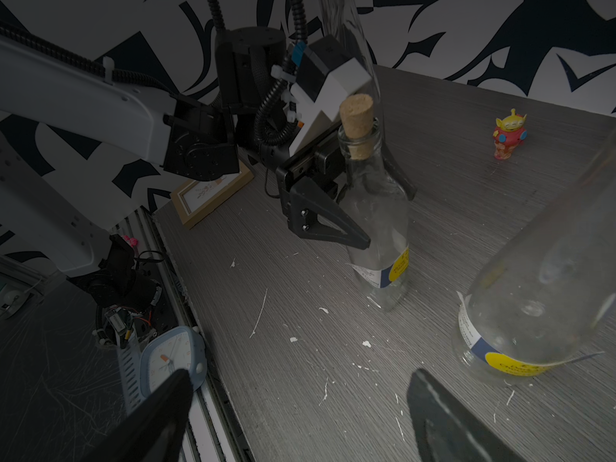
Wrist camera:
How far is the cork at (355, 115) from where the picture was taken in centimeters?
Close to 15.8 cm.
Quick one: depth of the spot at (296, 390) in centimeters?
Looks like 33.8 cm.
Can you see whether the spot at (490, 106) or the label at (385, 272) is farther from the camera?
It would be the spot at (490, 106).
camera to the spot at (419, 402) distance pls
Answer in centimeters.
About 8.7 cm.
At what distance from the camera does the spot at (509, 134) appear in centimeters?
It's about 39.4 cm away.
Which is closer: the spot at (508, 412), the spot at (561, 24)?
The spot at (508, 412) is closer.
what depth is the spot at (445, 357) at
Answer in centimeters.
Maybe 30.9 cm.
